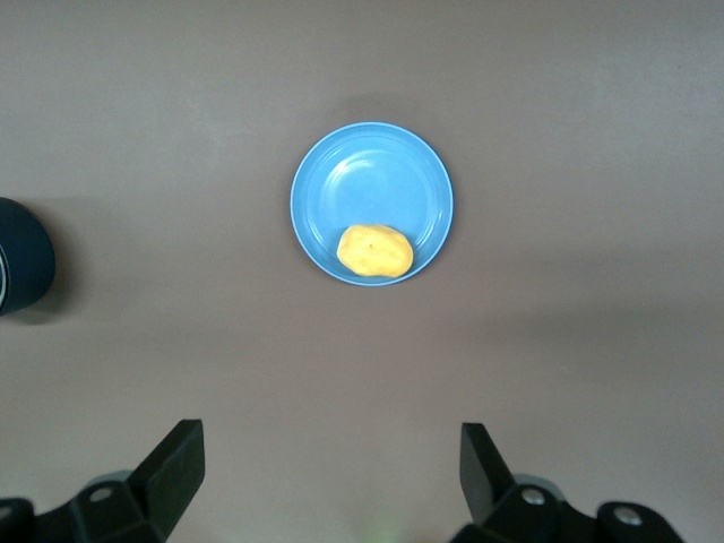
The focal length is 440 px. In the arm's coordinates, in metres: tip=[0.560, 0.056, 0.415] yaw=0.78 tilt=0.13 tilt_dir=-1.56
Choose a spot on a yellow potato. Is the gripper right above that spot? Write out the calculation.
Yellow potato: pixel (373, 249)
Going straight down, the gripper lands at: (379, 259)
Gap right in the picture ≈ -0.008 m
Gap up in the picture ≈ 0.012 m
Picture right, in the arm's axes = (cos(yaw), sin(yaw)) = (cos(0.78), sin(0.78)) = (0.711, 0.703)
Picture up, in the arm's axes = (-sin(yaw), cos(yaw)) = (-0.703, 0.711)
Move = gap right * picture right + gap up * picture up = -0.008 * (0.711, 0.703) + 0.012 * (-0.703, 0.711) = (-0.014, 0.003) m
Goal = tip + move = (0.560, 0.056) + (-0.014, 0.003) = (0.546, 0.059) m
Length of the move = sqrt((-0.014)^2 + 0.003^2) = 0.014 m
Lined up (within 0.02 m)? 0.014 < 0.02, so yes
